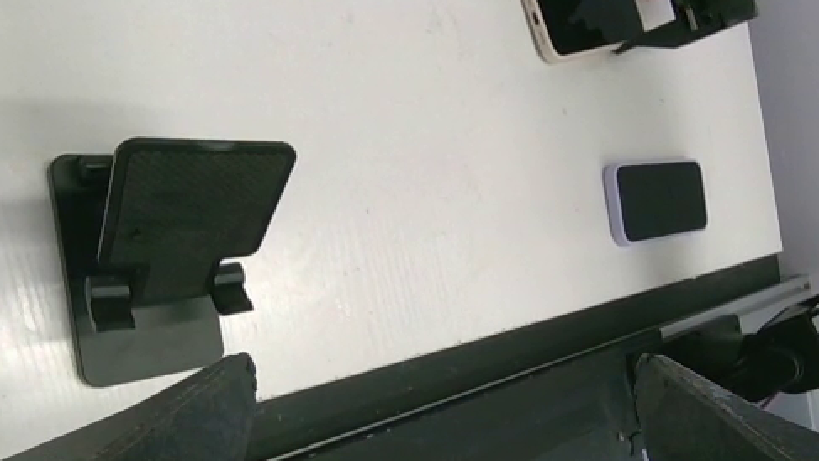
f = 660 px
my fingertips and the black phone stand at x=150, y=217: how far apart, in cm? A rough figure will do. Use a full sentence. The distance from the fingertips to the black phone stand is 16cm.
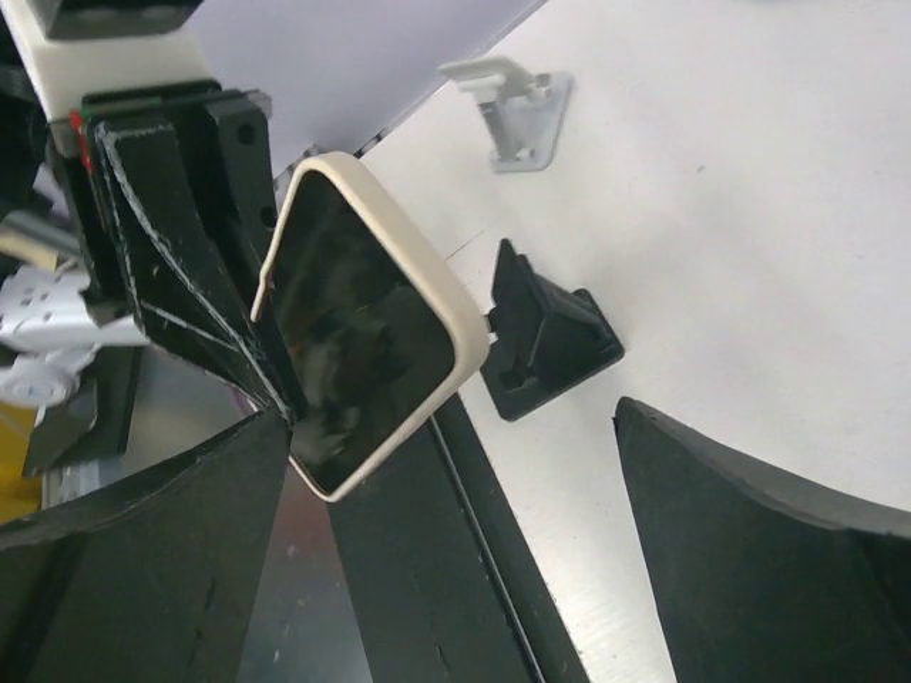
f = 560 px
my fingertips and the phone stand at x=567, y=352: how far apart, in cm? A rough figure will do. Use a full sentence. The distance from the fingertips to the phone stand at x=567, y=352 is 31cm.
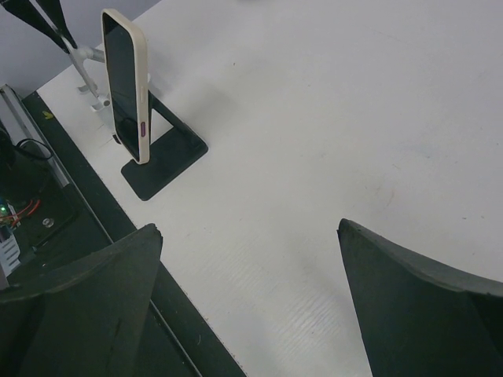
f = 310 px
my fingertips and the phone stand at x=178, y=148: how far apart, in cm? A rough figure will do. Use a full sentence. The distance from the fingertips to the phone stand at x=178, y=148 is 30cm.
